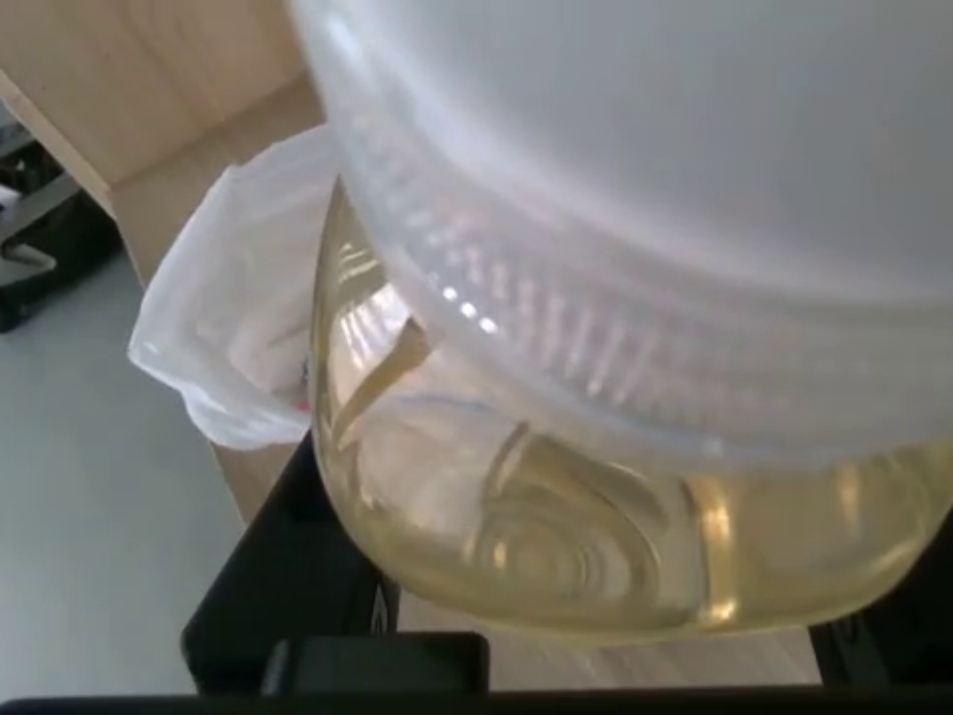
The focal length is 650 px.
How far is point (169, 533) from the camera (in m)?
1.285
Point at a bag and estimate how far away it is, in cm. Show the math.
Pixel: (219, 340)
Edge pixels: (212, 439), (243, 165)
Span in the image = √((243 - 212)² + (439 - 165)²) = 276 px
True span ≈ 17.2 cm
Distance from the camera = focal length × true span / span in the image = 650 × 17.2 / 276 = 40.5 cm
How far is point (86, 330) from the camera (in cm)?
170.4
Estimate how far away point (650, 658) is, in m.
0.319
